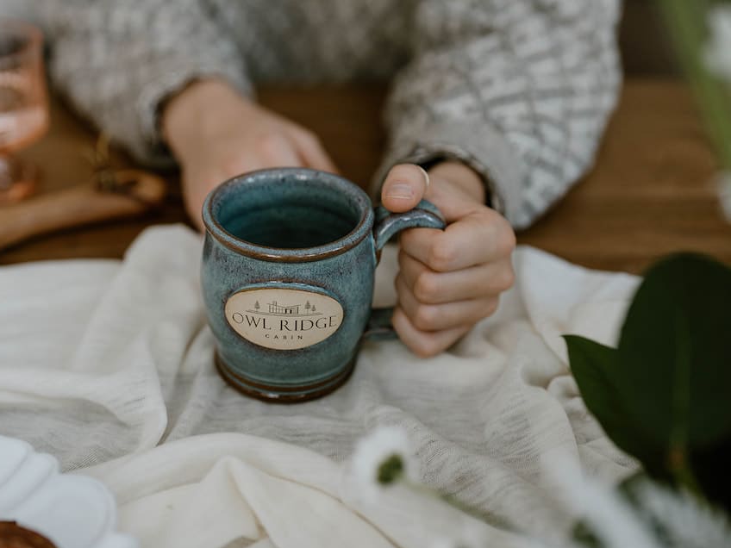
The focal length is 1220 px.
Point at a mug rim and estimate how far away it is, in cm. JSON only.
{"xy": [291, 252], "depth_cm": 56.6}
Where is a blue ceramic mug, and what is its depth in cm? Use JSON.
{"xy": [294, 278], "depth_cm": 57.2}
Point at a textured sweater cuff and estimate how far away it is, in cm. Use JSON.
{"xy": [465, 152], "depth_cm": 72.7}
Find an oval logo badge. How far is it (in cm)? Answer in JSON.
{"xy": [283, 317], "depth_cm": 58.3}
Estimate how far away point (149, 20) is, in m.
0.855
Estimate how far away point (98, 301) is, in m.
0.705
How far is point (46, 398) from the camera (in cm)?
62.7
